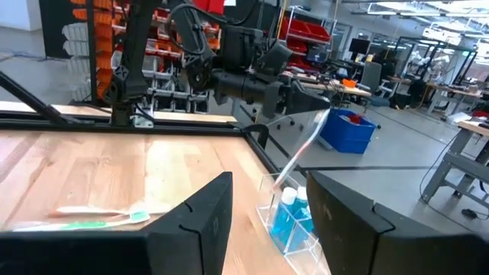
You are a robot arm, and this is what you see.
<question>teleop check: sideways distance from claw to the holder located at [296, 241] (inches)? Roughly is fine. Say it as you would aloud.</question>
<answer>Three inches right</answer>
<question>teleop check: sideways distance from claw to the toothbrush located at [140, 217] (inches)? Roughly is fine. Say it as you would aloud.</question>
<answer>Seven inches left</answer>
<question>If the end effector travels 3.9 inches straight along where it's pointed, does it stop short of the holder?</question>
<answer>Yes</answer>
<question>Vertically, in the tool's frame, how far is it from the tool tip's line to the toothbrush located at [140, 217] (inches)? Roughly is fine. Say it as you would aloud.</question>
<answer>Eight inches down</answer>
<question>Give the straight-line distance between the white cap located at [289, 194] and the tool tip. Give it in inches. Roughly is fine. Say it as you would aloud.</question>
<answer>Thirteen inches</answer>
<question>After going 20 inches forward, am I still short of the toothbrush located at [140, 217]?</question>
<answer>No</answer>
